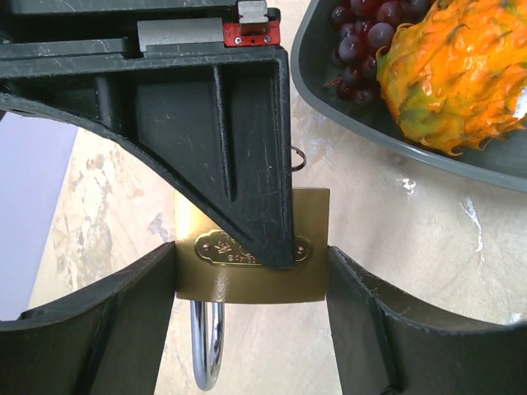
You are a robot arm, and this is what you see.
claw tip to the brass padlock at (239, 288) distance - 0.7 in
